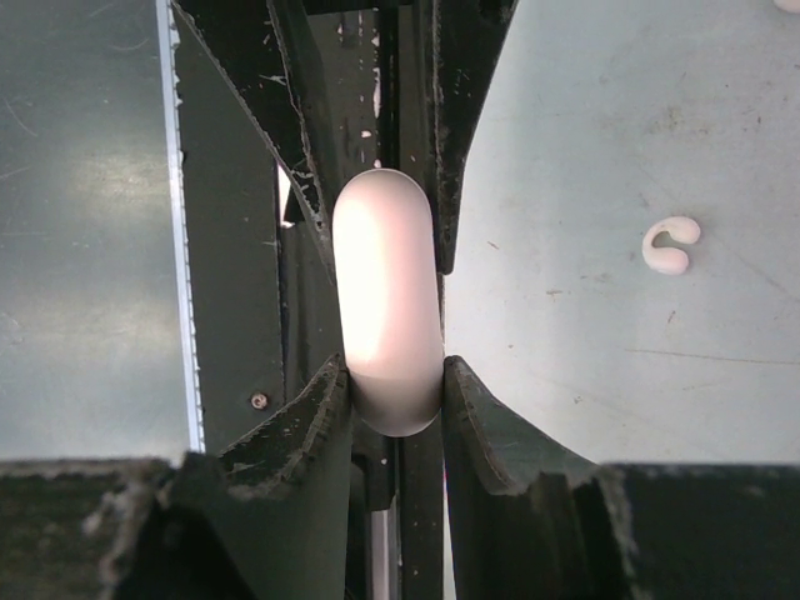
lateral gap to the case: 0.2 cm left
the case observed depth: 12.3 cm
